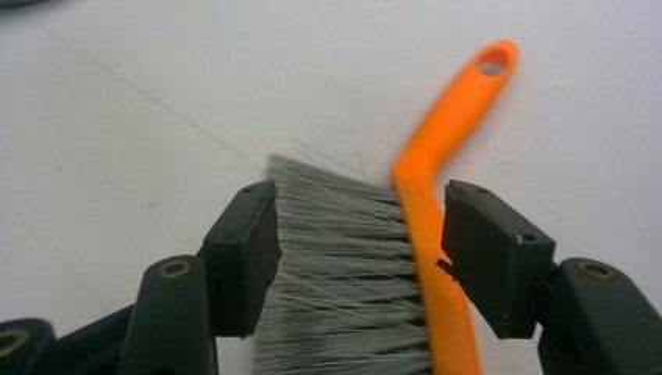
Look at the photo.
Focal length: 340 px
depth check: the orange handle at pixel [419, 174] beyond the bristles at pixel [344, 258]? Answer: Yes.
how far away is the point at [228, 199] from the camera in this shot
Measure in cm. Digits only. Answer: 17.0
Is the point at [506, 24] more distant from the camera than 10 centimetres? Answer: Yes.
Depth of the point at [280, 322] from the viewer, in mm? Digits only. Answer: 136
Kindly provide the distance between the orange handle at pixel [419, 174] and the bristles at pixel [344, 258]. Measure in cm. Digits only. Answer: 5.6
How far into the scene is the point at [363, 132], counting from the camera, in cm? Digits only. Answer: 18.4
